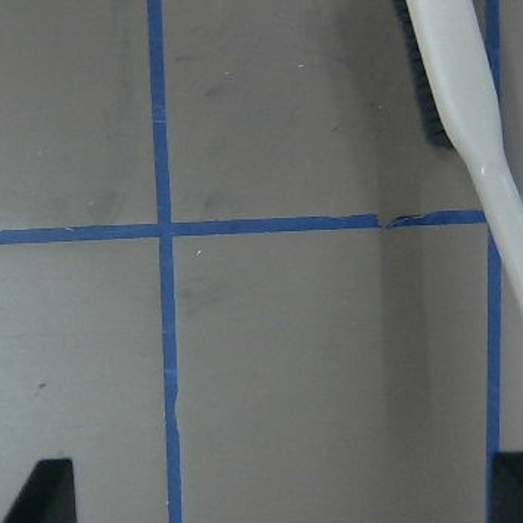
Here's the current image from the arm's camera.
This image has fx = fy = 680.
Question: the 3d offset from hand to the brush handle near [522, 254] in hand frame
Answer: Right: 16.8 cm, up: 1.6 cm, forward: 26.1 cm.

